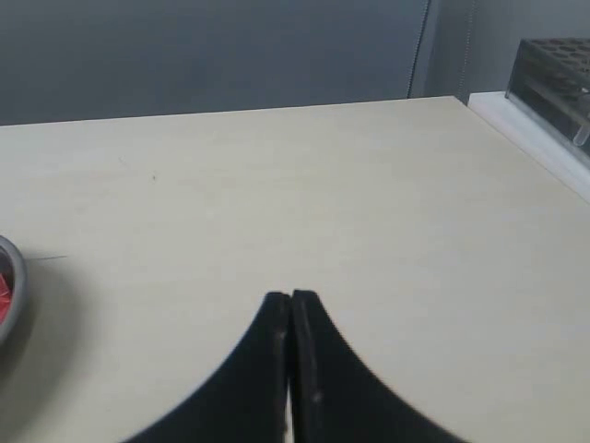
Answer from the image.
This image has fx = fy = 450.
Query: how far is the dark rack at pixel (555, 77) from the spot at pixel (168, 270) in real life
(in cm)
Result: 52.9 centimeters
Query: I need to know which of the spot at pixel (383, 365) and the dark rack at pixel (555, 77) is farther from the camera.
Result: the dark rack at pixel (555, 77)
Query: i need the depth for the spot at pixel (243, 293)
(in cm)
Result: 36.7 centimeters
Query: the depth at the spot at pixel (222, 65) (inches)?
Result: 33.0 inches
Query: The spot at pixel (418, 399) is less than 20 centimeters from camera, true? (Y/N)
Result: N
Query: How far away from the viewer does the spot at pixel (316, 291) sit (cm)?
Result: 37.1 centimeters
